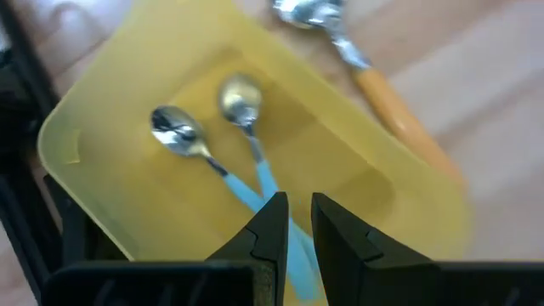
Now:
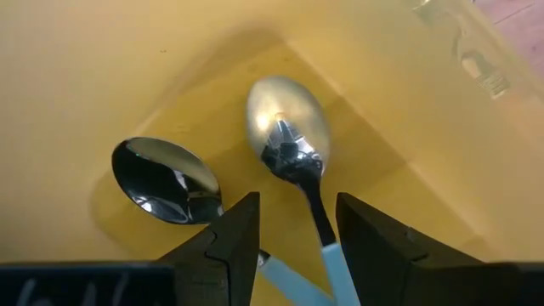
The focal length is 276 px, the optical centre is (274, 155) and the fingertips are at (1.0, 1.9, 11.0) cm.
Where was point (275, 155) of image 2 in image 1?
[234, 116]
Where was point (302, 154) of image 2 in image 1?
[248, 115]
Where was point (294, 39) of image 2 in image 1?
[246, 51]
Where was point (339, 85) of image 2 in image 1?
[273, 75]
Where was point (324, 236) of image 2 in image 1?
[256, 158]
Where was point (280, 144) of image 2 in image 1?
[237, 110]
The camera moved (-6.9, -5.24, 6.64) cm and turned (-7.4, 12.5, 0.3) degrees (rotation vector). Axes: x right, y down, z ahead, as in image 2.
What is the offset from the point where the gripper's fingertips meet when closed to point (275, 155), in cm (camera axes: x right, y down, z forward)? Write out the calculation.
Match in image 1: (234, 116)
Lens distortion: small
With the camera's turn undone = (234, 116) rotated by (7.4, -12.5, -0.3) degrees = (167, 76)
Shift in x = 167 - 275 = -108 px
Pixels from centre = 167 - 274 = -107 px
Depth = (focal length × move right - pixels from centre × move ahead) / shift = (276 × (-6.9) - (-107) × 6.64) / (-108) = (-1904.4 - (-710.48)) / (-108) = -1193.92 / (-108) = 11.1 cm
Right of the camera = (x - centre x) × depth / focal length = (275 - 274) × 11.1 / 276 = 0.0 cm
Down from the camera = (y - centre y) × depth / focal length = (155 - 155) × 11.1 / 276 = 0.0 cm
Offset = (right, down, depth) - fingertips = (0.0, 0.0, 11.1) - (1.0, 1.9, 11.0) = (-1.0, -1.9, 0.1) cm
Between the fingers? maybe
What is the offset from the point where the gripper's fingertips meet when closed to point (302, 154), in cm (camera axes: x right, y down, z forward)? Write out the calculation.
Match in image 1: (248, 115)
Lens distortion: small
With the camera's turn undone = (248, 115) rotated by (7.4, -12.5, -0.3) degrees = (183, 75)
Shift in x = 183 - 302 = -119 px
Pixels from centre = 183 - 274 = -91 px
Depth = (focal length × move right - pixels from centre × move ahead) / shift = (276 × (-6.9) - (-91) × 6.64) / (-119) = (-1904.4 - (-604.24)) / (-119) = -1300.16 / (-119) = 10.9 cm
Right of the camera = (x - centre x) × depth / focal length = (302 - 274) × 10.9 / 276 = 1.1 cm
Down from the camera = (y - centre y) × depth / focal length = (154 - 155) × 10.9 / 276 = 0.0 cm
Offset = (right, down, depth) - fingertips = (1.1, 0.0, 10.9) - (1.0, 1.9, 11.0) = (0.1, -1.9, -0.1) cm
Between the fingers? no
